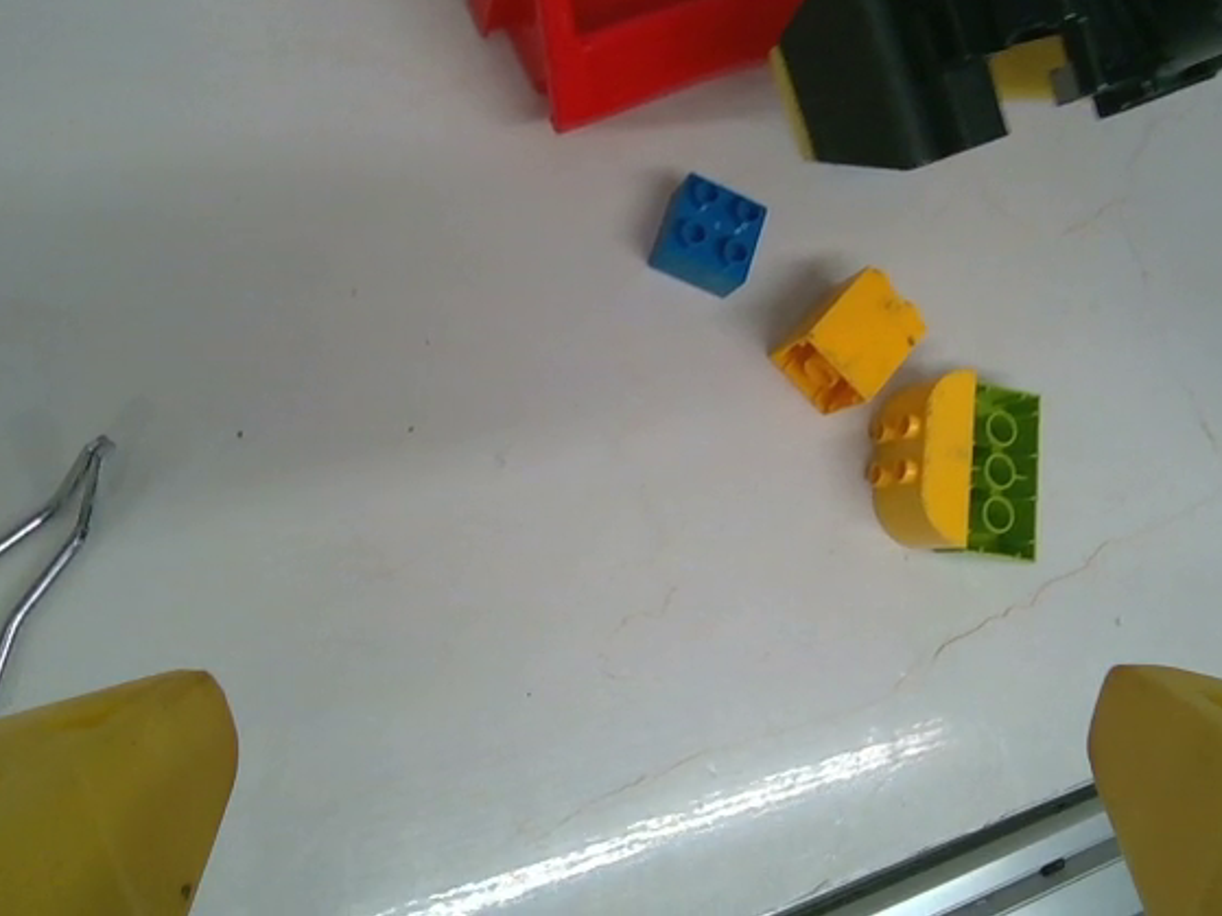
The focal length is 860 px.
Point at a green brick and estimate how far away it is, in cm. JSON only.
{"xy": [1006, 473], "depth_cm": 31.5}
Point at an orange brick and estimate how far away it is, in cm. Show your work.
Position in the image: (847, 335)
Opposite edges: (803, 393), (903, 298)
Apparent size = √((903 - 803)² + (393 - 298)²) = 138 px
True size ≈ 4.9 cm
Depth = focal length × true size / apparent size = 860 × 4.9 / 138 = 30.5 cm
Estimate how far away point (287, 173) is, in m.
0.28
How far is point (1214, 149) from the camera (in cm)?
40.8
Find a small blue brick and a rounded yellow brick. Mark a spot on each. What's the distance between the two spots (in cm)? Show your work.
Small blue brick: at (709, 232), depth ≈ 29.6 cm
Rounded yellow brick: at (923, 464), depth ≈ 29.3 cm
Offset in the image plane ≈ 10.8 cm
Depth offset = 29.6 - 29.3 = 0.3 cm
Distance = √(offset in the image plane² + depth offset²) = √(10.8² + 0.3²) = 10.8 cm
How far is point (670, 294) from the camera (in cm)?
31.0
